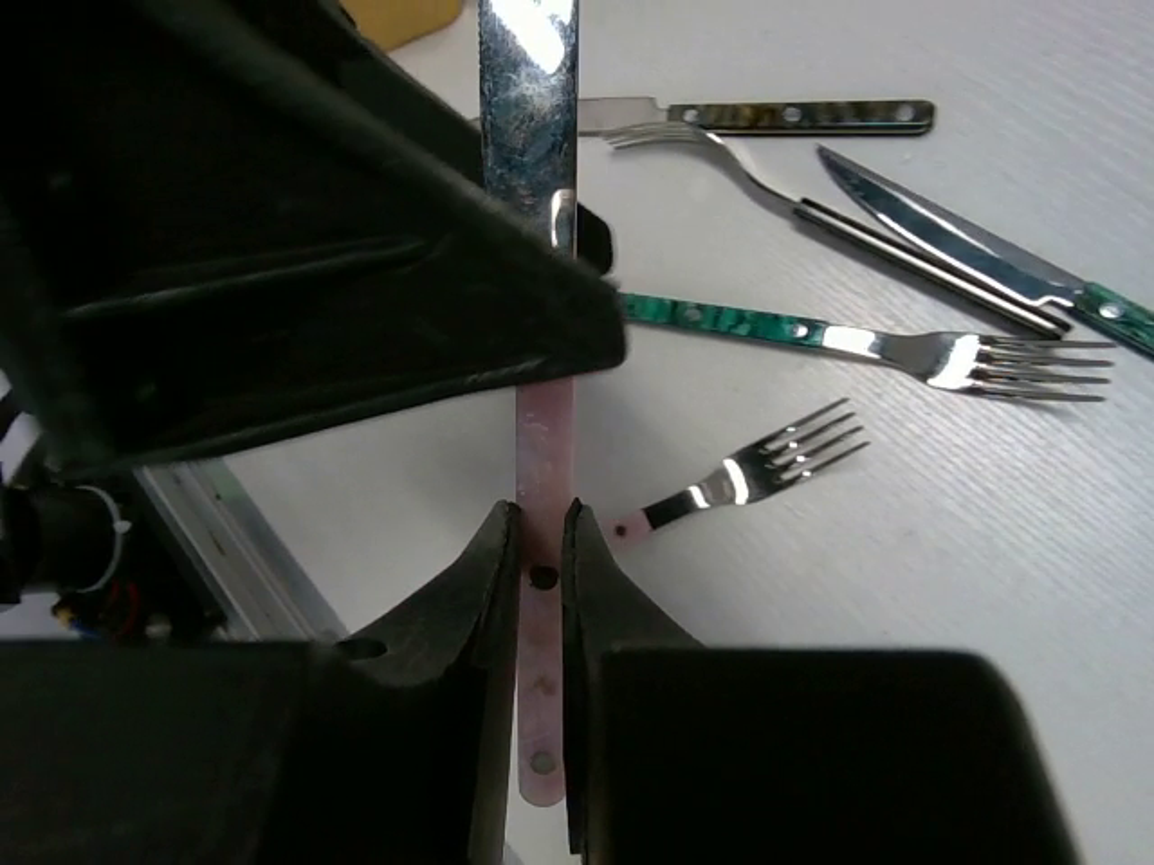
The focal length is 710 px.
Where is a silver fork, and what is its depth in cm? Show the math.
Position in the image: (767, 467)
Edge pixels: (620, 538), (845, 428)
Size in pixels = √((845 − 620)² + (538 − 428)²) = 250 px
True size ≈ 10.8 cm
Distance from the camera = focal length × true size / size in pixels = 710 × 10.8 / 250 = 30.7 cm
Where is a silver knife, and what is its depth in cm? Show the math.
Position in the image: (1012, 271)
Edge pixels: (972, 278), (993, 236)
Size in pixels = √((993 − 972)² + (278 − 236)²) = 47 px
True size ≈ 1.9 cm
Distance from the camera = focal length × true size / size in pixels = 710 × 1.9 / 47 = 28.7 cm
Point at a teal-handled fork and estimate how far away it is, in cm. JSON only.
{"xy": [956, 361], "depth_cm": 28.1}
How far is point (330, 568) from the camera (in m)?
0.39
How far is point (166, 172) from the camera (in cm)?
9.7
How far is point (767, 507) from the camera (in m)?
0.30
